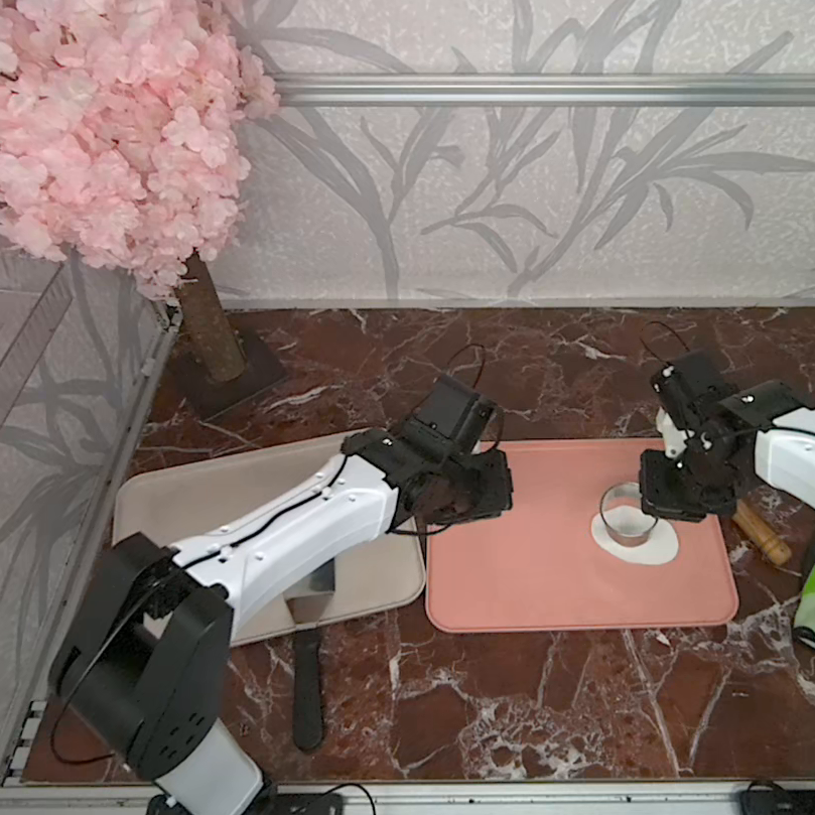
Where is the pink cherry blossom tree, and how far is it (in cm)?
(101, 104), 70.0 cm
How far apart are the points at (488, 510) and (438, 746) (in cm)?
27.4
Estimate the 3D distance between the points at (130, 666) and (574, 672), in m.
0.538
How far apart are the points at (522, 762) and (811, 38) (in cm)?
93.1
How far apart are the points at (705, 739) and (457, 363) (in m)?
0.611
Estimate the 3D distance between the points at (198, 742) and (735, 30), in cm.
94.7
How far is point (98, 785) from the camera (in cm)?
78.6
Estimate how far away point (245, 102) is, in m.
0.907
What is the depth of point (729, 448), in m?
0.642
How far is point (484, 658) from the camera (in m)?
0.872
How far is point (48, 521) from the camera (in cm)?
97.5
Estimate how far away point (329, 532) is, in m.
0.554
